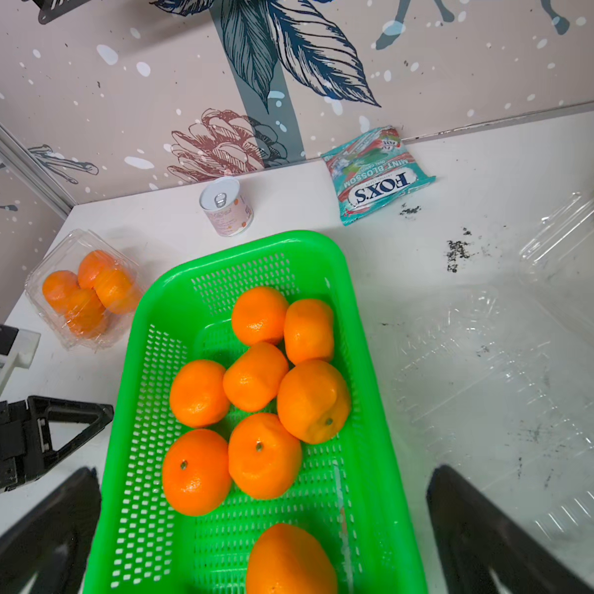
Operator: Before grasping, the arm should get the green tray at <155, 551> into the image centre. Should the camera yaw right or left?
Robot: left
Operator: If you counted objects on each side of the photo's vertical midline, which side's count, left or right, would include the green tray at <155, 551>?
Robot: left
